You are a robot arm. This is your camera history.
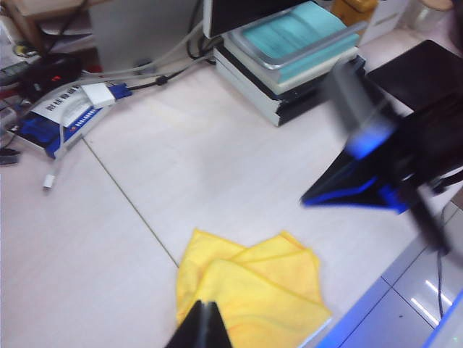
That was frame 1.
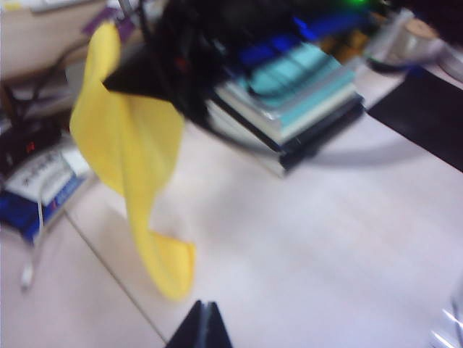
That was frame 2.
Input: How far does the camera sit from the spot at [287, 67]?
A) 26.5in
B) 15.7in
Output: A) 26.5in
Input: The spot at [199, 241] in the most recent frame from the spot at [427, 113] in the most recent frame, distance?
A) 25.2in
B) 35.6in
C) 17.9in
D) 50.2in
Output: A) 25.2in
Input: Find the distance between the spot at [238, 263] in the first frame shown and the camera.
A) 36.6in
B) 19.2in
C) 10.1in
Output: B) 19.2in
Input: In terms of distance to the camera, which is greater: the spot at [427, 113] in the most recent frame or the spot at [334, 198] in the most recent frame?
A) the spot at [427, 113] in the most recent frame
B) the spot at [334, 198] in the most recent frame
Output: A) the spot at [427, 113] in the most recent frame
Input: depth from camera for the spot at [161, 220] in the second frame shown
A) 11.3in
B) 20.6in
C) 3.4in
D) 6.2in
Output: B) 20.6in
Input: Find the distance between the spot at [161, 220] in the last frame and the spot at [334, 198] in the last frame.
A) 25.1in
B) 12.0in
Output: B) 12.0in
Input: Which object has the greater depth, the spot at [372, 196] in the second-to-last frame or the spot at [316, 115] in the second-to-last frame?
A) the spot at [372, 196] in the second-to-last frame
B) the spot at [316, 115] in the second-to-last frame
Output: B) the spot at [316, 115] in the second-to-last frame
